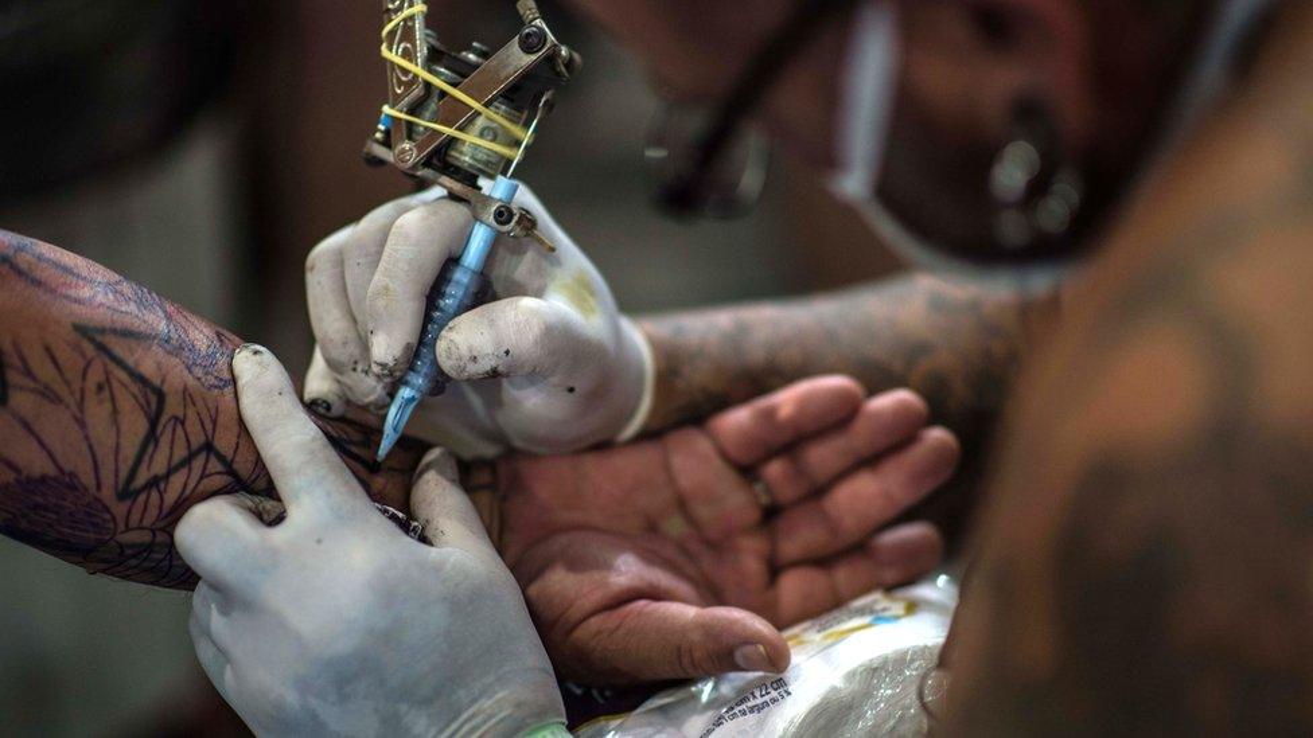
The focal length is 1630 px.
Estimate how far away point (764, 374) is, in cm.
74.5
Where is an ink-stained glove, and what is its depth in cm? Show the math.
Pixel: (491, 348)
Edges: (306, 276), (650, 391)
Size in the image = √((650 − 306)² + (391 − 276)²) = 363 px
Real size ≈ 12.6 cm
Depth = focal length × real size ÷ size in the image = 1630 × 12.6 ÷ 363 = 56.6 cm
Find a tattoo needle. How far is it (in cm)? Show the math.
Pixel: (451, 305)
Edges: (381, 459), (545, 96)
Size in the image = √((545 − 381)² + (459 − 96)²) = 398 px
Real size ≈ 13.3 cm
Depth = focal length × real size ÷ size in the image = 1630 × 13.3 ÷ 398 = 54.5 cm
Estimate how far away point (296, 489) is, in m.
0.514
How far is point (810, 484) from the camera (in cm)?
69.1
